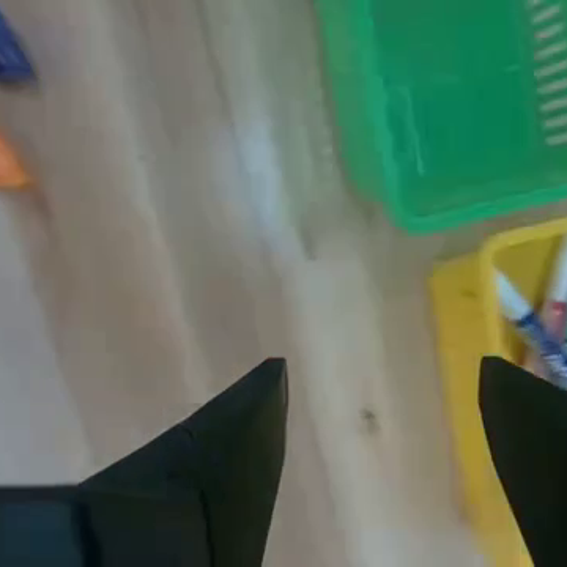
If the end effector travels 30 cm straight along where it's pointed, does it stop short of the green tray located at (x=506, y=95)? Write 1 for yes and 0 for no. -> 0
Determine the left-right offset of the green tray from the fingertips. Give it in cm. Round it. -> 6 cm right.
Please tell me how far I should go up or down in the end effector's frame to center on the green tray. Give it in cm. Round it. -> 6 cm up.
